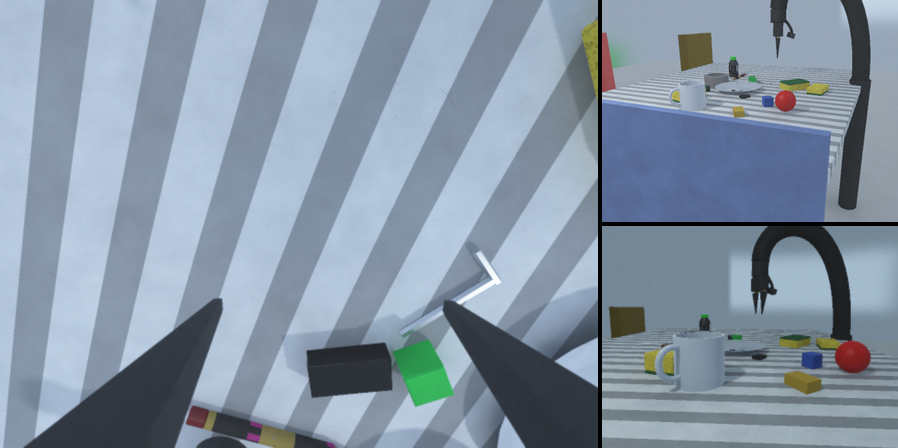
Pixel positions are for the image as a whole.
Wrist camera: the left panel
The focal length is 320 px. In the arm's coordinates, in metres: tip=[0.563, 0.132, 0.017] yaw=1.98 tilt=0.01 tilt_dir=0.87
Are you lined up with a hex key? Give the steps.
Hex key: at (461, 295)
Going straight down, the gripper lands at: (316, 209)
Gap right in the picture ≈ 0.099 m
Gap up in the picture ≈ -0.059 m
Picture right, in the arm's axes = (cos(yaw), sin(yaw)) = (cos(1.98), sin(1.98)) = (-0.398, 0.917)
Picture up, in the arm's axes = (-sin(yaw), cos(yaw)) = (-0.917, -0.398)
Move = gap right * picture right + gap up * picture up = 0.099 * (-0.398, 0.917) + (-0.059) * (-0.917, -0.398) = (0.015, 0.114) m
Goal = tip + move = (0.563, 0.132) + (0.015, 0.114) = (0.578, 0.246) m
Length of the move = sqrt(0.015^2 + 0.114^2) = 0.115 m
Lined up (within 0.02 m)? 0.115 >= 0.02, so no
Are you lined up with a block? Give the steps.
Block: at (350, 370)
Going straight down, the gripper lands at: (316, 209)
Gap right in the picture ≈ 0.025 m
Gap up in the picture ≈ -0.111 m
Picture right, in the arm's axes = (cos(yaw), sin(yaw)) = (cos(1.98), sin(1.98)) = (-0.398, 0.917)
Picture up, in the arm's axes = (-sin(yaw), cos(yaw)) = (-0.917, -0.398)
Move = gap right * picture right + gap up * picture up = 0.025 * (-0.398, 0.917) + (-0.111) * (-0.917, -0.398) = (0.092, 0.067) m
Goal = tip + move = (0.563, 0.132) + (0.092, 0.067) = (0.655, 0.199) m
Length of the move = sqrt(0.092^2 + 0.067^2) = 0.114 m
Lined up (within 0.02 m)? 0.114 >= 0.02, so no
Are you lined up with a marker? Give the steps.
Marker: at (251, 431)
Going straight down, the gripper lands at: (316, 209)
Gap right in the picture ≈ -0.048 m
Gap up in the picture ≈ -0.178 m
Picture right, in the arm's axes = (cos(yaw), sin(yaw)) = (cos(1.98), sin(1.98)) = (-0.398, 0.917)
Picture up, in the arm's axes = (-sin(yaw), cos(yaw)) = (-0.917, -0.398)
Move = gap right * picture right + gap up * picture up = -0.048 * (-0.398, 0.917) + (-0.178) * (-0.917, -0.398) = (0.182, 0.027) m
Goal = tip + move = (0.563, 0.132) + (0.182, 0.027) = (0.745, 0.159) m
Length of the move = sqrt(0.182^2 + 0.027^2) = 0.184 m
Lined up (within 0.02 m)? 0.184 >= 0.02, so no
